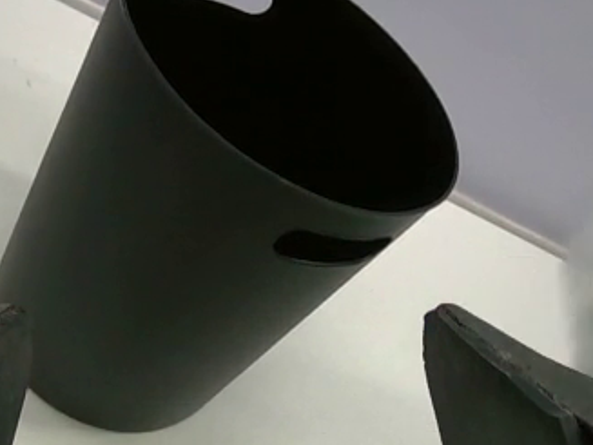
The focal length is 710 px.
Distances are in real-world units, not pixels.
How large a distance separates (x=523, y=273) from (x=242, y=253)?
627mm

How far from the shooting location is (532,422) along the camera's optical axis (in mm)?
94

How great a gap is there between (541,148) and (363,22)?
1.716ft

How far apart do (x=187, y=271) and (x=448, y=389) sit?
21.1 centimetres

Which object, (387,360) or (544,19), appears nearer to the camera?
(387,360)

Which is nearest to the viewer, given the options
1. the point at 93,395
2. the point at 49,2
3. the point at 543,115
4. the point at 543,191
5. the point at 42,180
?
the point at 42,180

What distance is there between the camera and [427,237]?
79.9 cm

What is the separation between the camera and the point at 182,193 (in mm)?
301

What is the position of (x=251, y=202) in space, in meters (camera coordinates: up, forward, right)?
(0.008, 0.293, -0.019)

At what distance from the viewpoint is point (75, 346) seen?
39.1cm

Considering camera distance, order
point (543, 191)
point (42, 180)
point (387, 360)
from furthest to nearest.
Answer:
point (543, 191) → point (387, 360) → point (42, 180)

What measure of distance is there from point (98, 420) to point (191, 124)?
23.5 cm

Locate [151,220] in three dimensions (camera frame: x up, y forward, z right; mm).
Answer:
(1, 318, -66)

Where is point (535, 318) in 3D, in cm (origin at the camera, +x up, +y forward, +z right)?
(-10.9, 81.7, 27.0)

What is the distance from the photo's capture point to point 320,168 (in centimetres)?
45.6

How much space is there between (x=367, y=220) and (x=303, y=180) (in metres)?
0.157

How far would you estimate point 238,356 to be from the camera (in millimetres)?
397

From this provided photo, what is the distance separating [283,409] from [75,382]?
0.177m

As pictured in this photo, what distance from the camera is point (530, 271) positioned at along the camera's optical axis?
0.878 metres

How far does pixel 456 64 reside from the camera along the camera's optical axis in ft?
2.622

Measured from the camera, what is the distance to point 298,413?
53.6 cm

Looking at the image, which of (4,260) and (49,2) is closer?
(4,260)

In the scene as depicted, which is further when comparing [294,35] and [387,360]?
[387,360]
